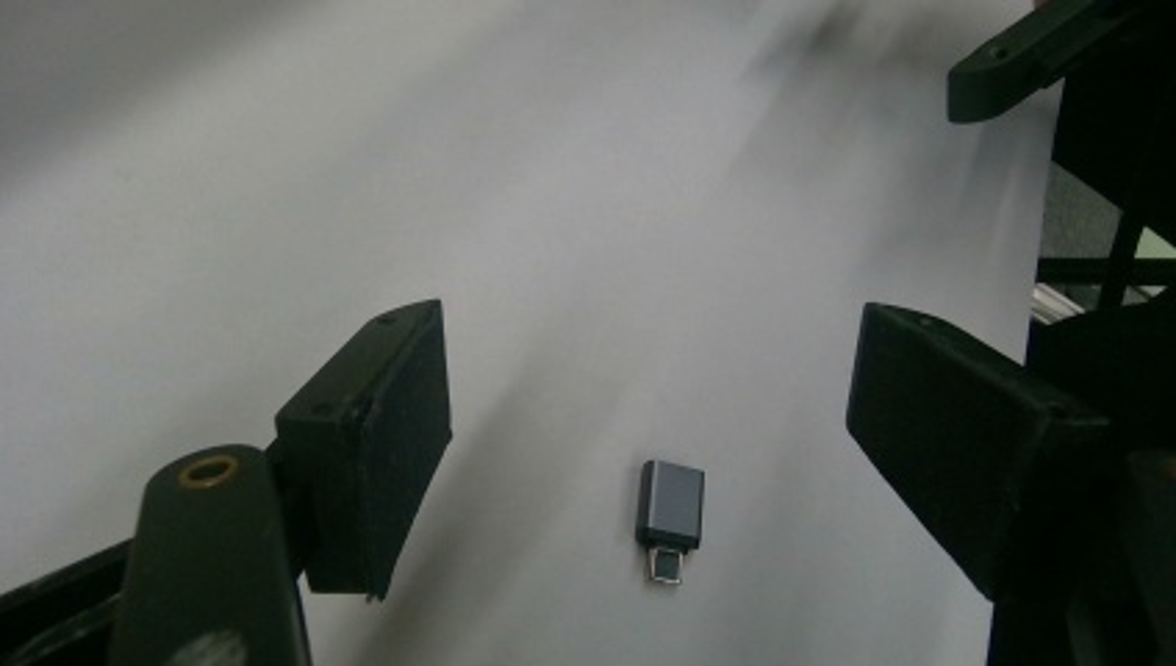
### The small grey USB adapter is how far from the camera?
About 5.4 in.

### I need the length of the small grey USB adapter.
Roughly 1.0 in at its longest.

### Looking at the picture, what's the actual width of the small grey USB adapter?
Looks like 0.6 in.

